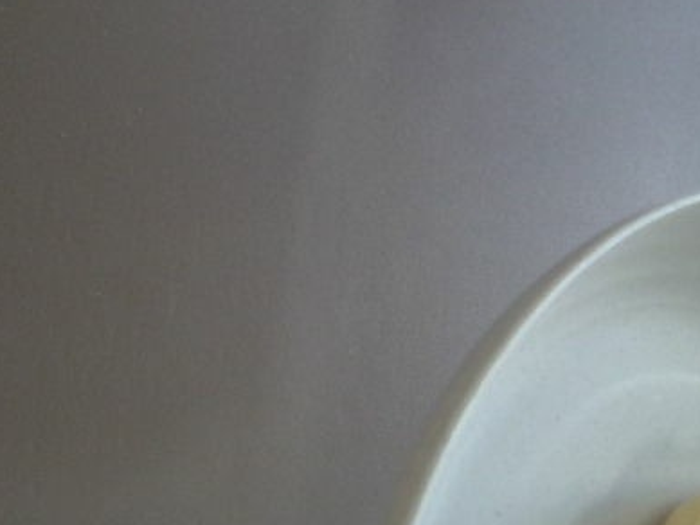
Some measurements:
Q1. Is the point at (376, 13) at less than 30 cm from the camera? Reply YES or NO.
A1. NO

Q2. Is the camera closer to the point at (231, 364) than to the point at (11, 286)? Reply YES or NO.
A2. NO

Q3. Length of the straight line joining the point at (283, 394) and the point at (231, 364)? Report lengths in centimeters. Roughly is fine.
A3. 3 cm

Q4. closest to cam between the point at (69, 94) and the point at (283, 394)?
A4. the point at (69, 94)

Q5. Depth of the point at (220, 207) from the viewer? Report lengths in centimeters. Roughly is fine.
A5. 35 cm

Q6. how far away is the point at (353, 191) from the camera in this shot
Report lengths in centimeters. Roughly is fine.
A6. 38 cm

